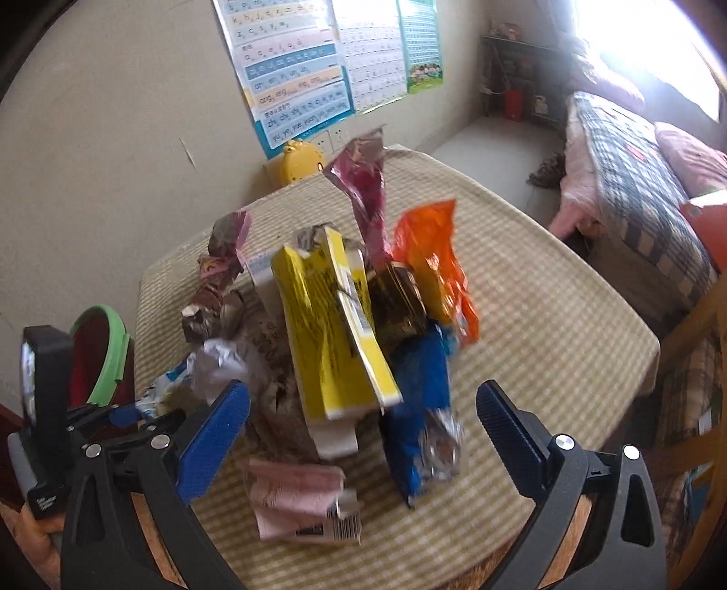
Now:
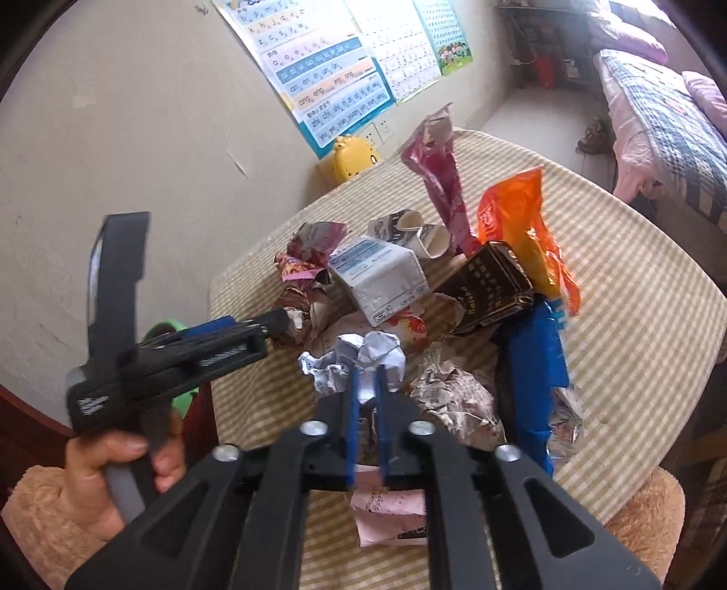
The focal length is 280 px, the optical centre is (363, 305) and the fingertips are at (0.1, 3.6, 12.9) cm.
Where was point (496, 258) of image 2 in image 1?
[395, 281]
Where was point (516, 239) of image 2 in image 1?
[420, 265]
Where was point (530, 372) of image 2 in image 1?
[413, 391]
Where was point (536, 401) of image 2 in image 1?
[411, 418]
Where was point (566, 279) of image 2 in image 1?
[466, 307]
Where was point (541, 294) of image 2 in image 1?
[434, 320]
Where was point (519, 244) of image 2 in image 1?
[420, 269]
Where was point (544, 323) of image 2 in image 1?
[432, 348]
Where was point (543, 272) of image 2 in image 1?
[438, 300]
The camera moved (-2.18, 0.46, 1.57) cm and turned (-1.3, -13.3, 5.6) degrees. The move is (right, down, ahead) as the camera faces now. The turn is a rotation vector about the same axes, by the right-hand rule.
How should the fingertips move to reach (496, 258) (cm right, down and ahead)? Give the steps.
Match in image 1: (395, 281)
Lens distortion: too large to triangulate
Depth ≈ 16.4 cm
Right of the camera ≈ 8.6 cm
Down from the camera ≈ -3.0 cm
From the fingertips = (right, down, depth) − fingertips = (8.6, -3.0, 16.4) − (0.1, 3.6, 12.9) = (8.5, -6.6, 3.5) cm
Would closing now pinch that exact spot? no
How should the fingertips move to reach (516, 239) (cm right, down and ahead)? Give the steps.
Match in image 1: (420, 265)
Lens distortion: too large to triangulate
Depth ≈ 16.3 cm
Right of the camera ≈ 10.2 cm
Down from the camera ≈ -4.4 cm
From the fingertips = (right, down, depth) − fingertips = (10.2, -4.4, 16.3) − (0.1, 3.6, 12.9) = (10.1, -8.0, 3.4) cm
Would closing now pinch that exact spot? no
